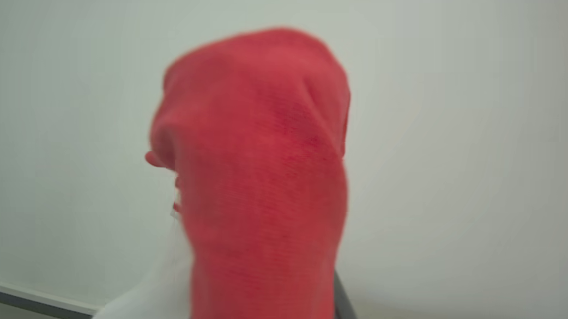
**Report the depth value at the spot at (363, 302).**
About 60.4 centimetres

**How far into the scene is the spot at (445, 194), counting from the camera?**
About 56.7 centimetres

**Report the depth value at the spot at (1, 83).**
About 54.0 centimetres

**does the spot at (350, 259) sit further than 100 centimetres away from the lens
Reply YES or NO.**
NO

